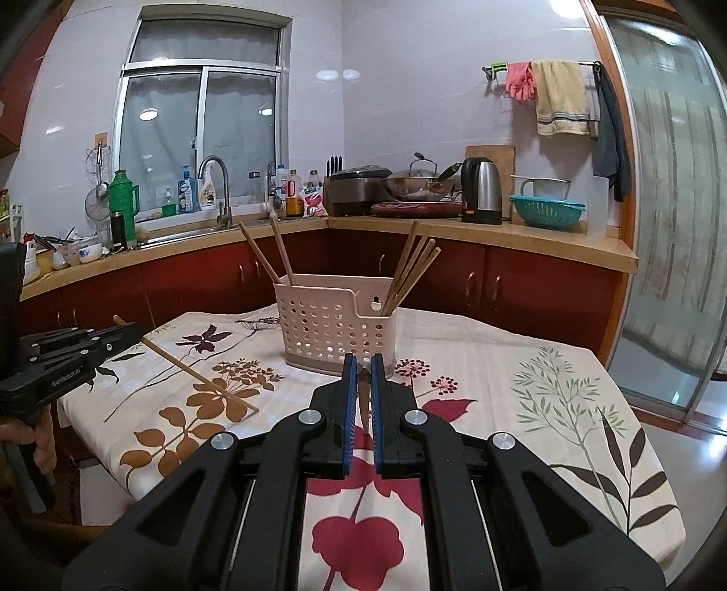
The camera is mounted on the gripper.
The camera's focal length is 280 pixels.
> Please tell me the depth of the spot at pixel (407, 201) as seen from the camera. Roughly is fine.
Around 43in
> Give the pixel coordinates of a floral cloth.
(545, 400)
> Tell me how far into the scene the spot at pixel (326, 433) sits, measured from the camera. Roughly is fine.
Around 3in
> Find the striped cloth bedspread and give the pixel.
Not in this picture
